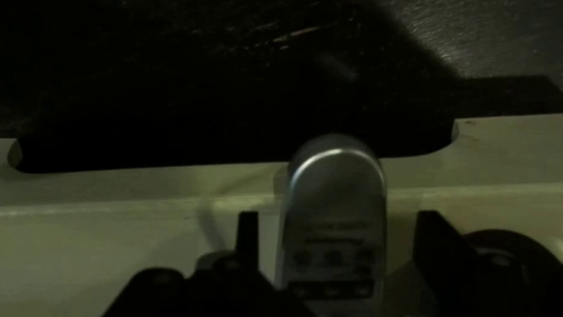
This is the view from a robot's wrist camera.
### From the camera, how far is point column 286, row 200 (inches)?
6.8

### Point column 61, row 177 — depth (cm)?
20.9

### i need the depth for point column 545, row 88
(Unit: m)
0.267

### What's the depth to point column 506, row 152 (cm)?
22.6

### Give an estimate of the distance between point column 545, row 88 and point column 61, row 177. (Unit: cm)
26.8

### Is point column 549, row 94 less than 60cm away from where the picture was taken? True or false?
True

